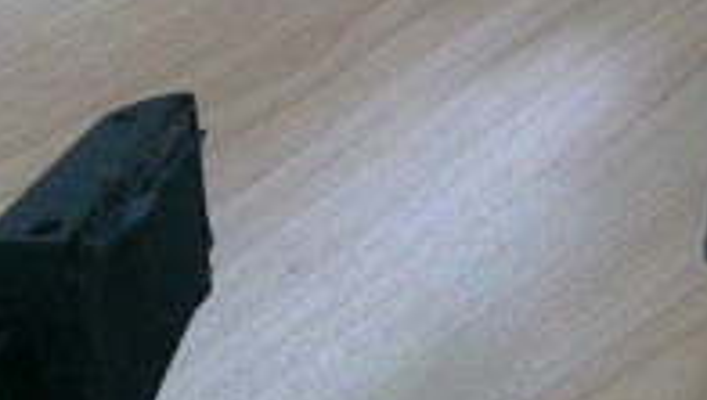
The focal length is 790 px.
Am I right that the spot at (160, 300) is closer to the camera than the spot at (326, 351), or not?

yes

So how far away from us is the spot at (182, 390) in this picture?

The spot at (182, 390) has a depth from the camera of 175 millimeters.

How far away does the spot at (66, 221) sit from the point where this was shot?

The spot at (66, 221) appears at a camera distance of 77 millimeters.

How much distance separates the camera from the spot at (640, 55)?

The spot at (640, 55) is at a depth of 224 millimeters.

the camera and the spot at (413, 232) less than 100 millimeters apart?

no

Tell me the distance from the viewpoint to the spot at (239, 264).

The spot at (239, 264) appears at a camera distance of 189 millimeters.

